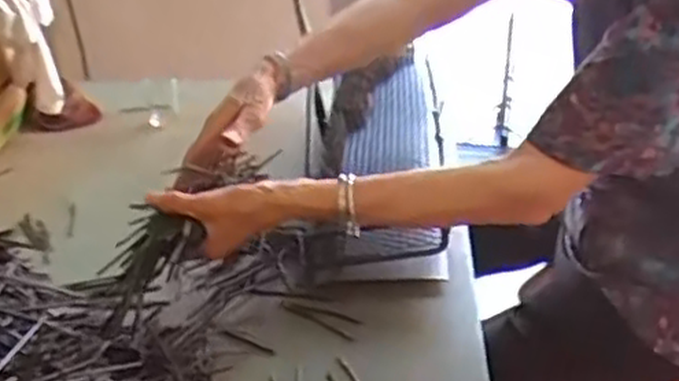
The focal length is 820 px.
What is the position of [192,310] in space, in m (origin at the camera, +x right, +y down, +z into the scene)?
(-0.167, 0.136, 0.920)

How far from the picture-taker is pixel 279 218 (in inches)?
31.19

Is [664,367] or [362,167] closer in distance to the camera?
[664,367]

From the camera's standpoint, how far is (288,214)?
0.792 meters

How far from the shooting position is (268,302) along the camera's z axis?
89.9cm

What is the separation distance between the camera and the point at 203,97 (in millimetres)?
1481

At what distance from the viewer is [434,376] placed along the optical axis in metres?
0.792

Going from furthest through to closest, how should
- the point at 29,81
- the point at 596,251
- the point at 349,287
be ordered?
the point at 29,81
the point at 596,251
the point at 349,287

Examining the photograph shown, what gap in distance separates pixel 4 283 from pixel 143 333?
0.459 ft

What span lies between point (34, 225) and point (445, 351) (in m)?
0.606

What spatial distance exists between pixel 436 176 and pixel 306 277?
229mm

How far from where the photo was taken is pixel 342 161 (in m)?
1.092

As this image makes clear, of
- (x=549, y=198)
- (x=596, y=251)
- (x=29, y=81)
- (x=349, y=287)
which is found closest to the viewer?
(x=549, y=198)

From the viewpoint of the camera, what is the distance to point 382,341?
0.826 m

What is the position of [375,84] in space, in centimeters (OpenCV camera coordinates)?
(5.1, -15.3, 120.0)

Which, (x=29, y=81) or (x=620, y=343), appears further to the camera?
(x=29, y=81)

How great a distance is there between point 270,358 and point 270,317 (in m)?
0.068

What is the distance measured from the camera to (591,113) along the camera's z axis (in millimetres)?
745

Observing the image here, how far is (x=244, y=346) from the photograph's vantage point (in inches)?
32.08

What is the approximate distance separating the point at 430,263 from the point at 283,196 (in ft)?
0.682

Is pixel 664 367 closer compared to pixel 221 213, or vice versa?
pixel 221 213

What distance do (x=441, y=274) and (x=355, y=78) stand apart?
0.377 m

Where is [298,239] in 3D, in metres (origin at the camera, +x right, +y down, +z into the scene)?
(-0.050, 0.059, 0.980)
